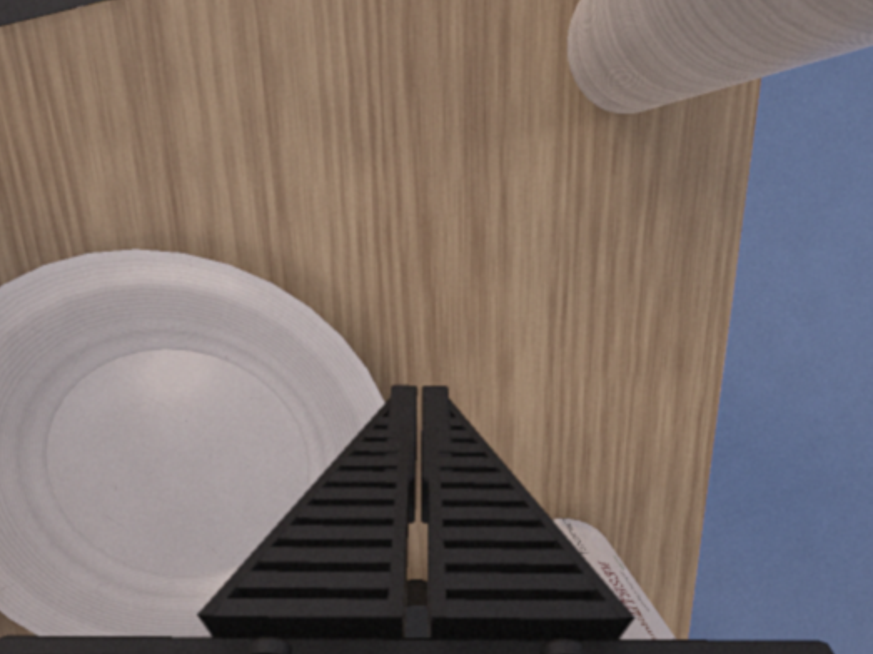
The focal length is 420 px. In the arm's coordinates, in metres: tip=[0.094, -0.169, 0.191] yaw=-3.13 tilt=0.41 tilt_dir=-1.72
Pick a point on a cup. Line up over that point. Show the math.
Cup: at (751, 2)
Where the gripper would land: (406, 324)
Error right in the image ≈ 0.071 m
Error up in the image ≈ 0.091 m
Image right, in the arm's axes = (cos(yaw), sin(yaw)) = (cos(-3.13), sin(-3.13)) = (-1.000, -0.012)
Image up, in the arm's axes = (-sin(yaw), cos(yaw)) = (0.012, -1.000)
Move = error right * image right + error up * image up = 0.071 * (-1.000, -0.012) + 0.091 * (0.012, -1.000) = (-0.070, -0.092) m
Goal = tip + move = (0.094, -0.169) + (-0.070, -0.092) = (0.024, -0.261) m
Distance to move = sqrt((-0.070)^2 + (-0.092)^2) = 0.116 m
Lined up already (within 0.02 m)? 0.116 >= 0.02, so no
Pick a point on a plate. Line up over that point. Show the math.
Plate: at (127, 436)
Where the gripper would land: (406, 324)
Error right in the image ≈ -0.127 m
Error up in the image ≈ -0.052 m
Image right, in the arm's axes = (cos(yaw), sin(yaw)) = (cos(-3.13), sin(-3.13)) = (-1.000, -0.012)
Image up, in the arm's axes = (-sin(yaw), cos(yaw)) = (0.012, -1.000)
Move = error right * image right + error up * image up = -0.127 * (-1.000, -0.012) + (-0.052) * (0.012, -1.000) = (0.126, 0.054) m
Goal = tip + move = (0.094, -0.169) + (0.126, 0.054) = (0.220, -0.115) m
Distance to move = sqrt(0.126^2 + 0.054^2) = 0.137 m
Lined up already (within 0.02 m)? 0.137 >= 0.02, so no
